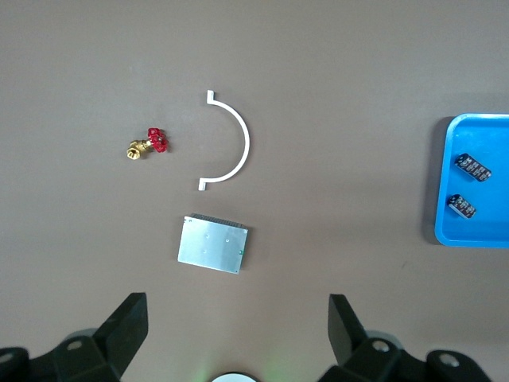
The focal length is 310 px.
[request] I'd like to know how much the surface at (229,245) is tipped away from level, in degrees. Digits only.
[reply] 1
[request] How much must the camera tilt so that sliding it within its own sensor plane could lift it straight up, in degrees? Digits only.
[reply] 81
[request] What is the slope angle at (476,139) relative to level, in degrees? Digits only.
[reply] 1
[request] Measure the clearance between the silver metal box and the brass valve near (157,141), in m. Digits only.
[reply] 0.14
